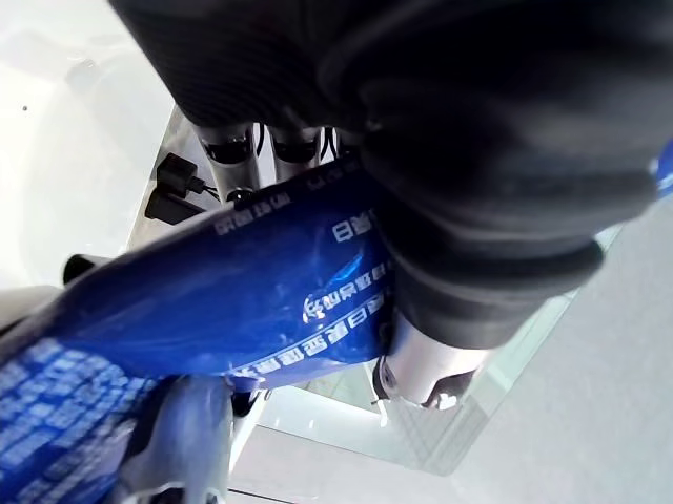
Tell me: the spot at (278, 124) or the spot at (508, 280), which is nearer the camera? Answer: the spot at (508, 280)
Give me the range from the camera to the spot at (46, 85). (Unit: cm) Round it. Answer: 35 centimeters
I want to know how far the spot at (385, 342) is from the camera. (Unit: cm) Round it. Answer: 8 centimeters
Tell me the distance between the spot at (169, 89) and the spot at (385, 342). (Unit: cm) Round it. Answer: 8 centimeters
What's the as-the-crow-flies distance from the spot at (278, 124) to the spot at (46, 85)? (Unit: cm) Round it. Answer: 45 centimeters
If you measured straight from the spot at (508, 280) to the spot at (88, 119) with a ruler, what would you get? (Unit: cm) Round it. Answer: 50 centimeters
is the spot at (169, 89) behind the spot at (88, 119) depth-wise Answer: no
